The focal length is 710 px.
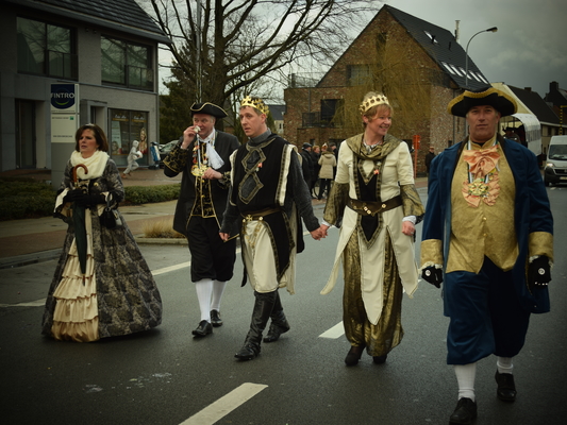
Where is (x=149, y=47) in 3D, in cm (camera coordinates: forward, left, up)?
(3491, 655, 809)

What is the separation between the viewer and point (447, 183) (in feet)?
13.6

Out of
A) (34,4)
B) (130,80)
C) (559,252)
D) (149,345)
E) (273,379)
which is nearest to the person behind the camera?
(273,379)

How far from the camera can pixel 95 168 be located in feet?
20.3

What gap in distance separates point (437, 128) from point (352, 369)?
47786mm

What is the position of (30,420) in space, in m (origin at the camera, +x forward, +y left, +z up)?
(4.08, 1.44, -1.19)

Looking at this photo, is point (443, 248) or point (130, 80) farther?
point (130, 80)

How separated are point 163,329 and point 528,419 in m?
3.31

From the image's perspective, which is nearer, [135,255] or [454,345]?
[454,345]

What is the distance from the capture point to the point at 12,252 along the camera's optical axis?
10778mm

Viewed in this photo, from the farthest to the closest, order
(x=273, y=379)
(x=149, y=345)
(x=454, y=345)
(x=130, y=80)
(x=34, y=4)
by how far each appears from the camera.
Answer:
1. (x=130, y=80)
2. (x=34, y=4)
3. (x=149, y=345)
4. (x=273, y=379)
5. (x=454, y=345)

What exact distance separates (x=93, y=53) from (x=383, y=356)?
28.8m

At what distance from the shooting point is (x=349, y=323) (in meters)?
5.11

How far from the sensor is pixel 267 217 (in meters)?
5.46

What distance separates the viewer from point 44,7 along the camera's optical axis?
2763 centimetres

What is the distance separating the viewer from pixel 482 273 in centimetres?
401

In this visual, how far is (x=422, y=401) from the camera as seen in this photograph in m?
4.35

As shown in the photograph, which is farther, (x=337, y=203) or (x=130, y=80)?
(x=130, y=80)

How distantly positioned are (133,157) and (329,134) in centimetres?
2384

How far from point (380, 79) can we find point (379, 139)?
36816mm

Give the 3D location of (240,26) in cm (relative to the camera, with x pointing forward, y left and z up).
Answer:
(2673, 160, 701)

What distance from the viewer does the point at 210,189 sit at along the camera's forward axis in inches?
242

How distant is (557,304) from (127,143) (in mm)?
29229
